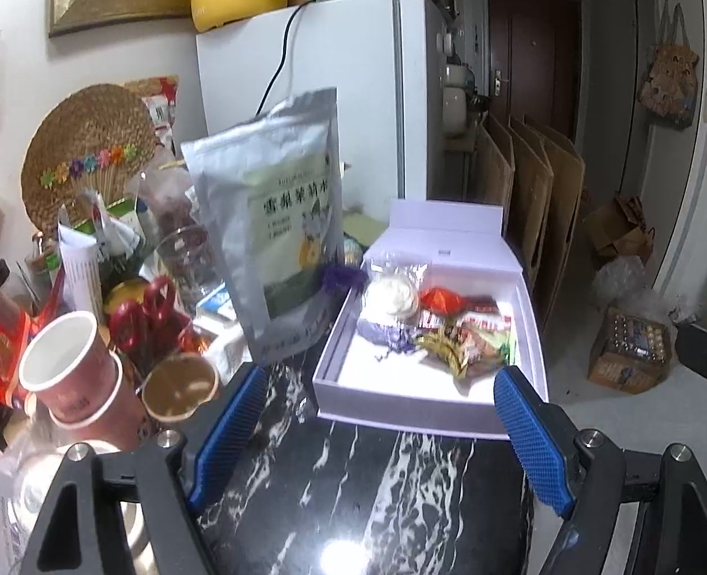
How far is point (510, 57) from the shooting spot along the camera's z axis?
8.078 ft

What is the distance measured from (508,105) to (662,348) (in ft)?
9.069

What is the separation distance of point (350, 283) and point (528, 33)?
3.357 meters

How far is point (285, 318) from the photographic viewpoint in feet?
1.267

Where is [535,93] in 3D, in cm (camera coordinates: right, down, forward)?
(172.0, -184.8, 259.1)

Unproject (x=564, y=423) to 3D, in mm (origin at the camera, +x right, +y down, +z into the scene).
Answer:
(57, 38, 77)

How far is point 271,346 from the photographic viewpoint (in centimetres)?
39.2

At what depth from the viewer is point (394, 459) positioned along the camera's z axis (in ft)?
0.979

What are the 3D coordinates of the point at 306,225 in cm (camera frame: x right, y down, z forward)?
(-5.1, -6.6, 36.8)

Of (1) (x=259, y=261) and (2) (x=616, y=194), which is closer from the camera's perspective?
(1) (x=259, y=261)

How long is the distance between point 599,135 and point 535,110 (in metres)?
0.727

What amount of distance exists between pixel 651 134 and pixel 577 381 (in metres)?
1.449

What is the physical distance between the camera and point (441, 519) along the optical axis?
0.242m

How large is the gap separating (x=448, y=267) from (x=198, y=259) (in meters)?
0.362

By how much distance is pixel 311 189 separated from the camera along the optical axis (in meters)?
0.360

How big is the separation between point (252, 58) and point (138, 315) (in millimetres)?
578

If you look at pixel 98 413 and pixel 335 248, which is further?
pixel 335 248

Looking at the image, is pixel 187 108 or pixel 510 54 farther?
pixel 510 54

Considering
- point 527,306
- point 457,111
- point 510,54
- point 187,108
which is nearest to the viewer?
point 527,306

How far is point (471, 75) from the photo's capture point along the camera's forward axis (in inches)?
81.14

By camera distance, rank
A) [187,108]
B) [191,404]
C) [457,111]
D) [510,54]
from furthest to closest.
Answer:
[510,54] → [457,111] → [187,108] → [191,404]

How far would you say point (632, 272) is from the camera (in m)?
1.212

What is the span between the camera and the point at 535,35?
222.9 cm
